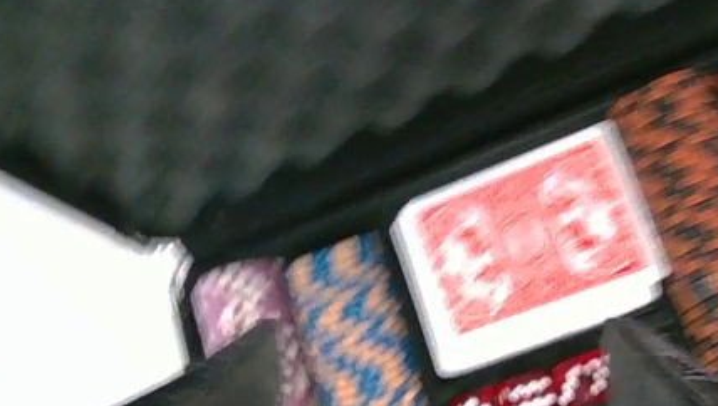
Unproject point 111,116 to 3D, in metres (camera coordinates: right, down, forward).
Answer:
(-0.087, -0.030, 0.275)

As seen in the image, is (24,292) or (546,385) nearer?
(546,385)

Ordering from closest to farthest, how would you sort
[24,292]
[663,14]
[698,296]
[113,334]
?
[698,296], [663,14], [113,334], [24,292]

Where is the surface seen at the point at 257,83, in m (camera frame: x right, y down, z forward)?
(-0.035, -0.043, 0.272)

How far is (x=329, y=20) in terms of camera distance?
253 millimetres

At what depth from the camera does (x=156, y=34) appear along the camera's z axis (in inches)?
9.84

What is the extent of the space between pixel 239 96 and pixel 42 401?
22.1 centimetres

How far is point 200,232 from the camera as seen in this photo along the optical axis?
1.080 feet

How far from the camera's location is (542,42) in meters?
0.265

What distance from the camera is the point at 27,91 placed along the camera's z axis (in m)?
0.260

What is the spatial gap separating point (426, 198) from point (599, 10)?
9.7 cm

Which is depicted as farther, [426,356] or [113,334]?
[113,334]

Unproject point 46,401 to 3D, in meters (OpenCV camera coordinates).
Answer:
(-0.161, 0.104, 0.392)

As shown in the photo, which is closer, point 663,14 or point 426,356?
point 663,14

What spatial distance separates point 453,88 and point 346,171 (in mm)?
57

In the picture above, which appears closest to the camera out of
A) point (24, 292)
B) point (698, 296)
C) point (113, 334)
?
point (698, 296)

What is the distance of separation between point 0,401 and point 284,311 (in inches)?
7.77

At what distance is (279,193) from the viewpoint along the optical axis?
12.36 inches

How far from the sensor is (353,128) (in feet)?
0.968

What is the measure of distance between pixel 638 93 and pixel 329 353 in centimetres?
15.1

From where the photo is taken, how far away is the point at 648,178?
0.245 metres

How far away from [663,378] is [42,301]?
0.372 metres

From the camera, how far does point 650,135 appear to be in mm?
245
